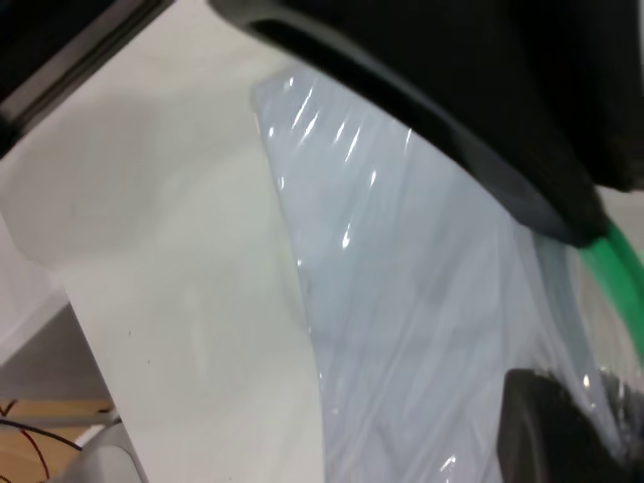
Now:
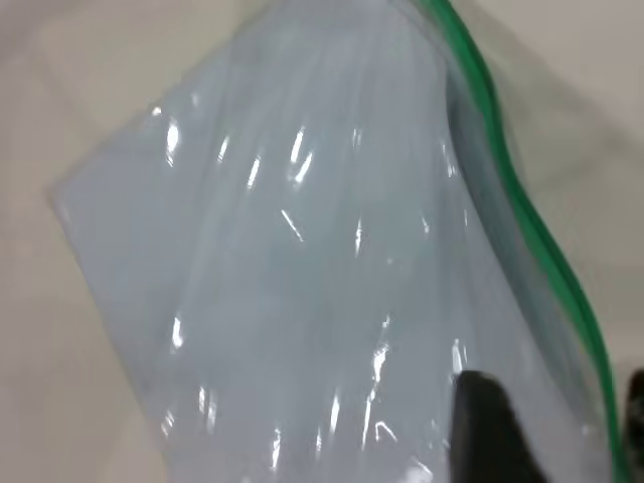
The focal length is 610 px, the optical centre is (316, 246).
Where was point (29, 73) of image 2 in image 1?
[158, 43]
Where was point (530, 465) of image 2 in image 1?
on the gripper
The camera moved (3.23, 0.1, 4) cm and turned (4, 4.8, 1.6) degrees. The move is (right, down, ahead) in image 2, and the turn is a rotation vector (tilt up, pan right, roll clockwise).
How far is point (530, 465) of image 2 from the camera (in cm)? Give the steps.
In image 1: it moves with the camera, so can't triangulate
Estimated depth ≈ 8.8 cm
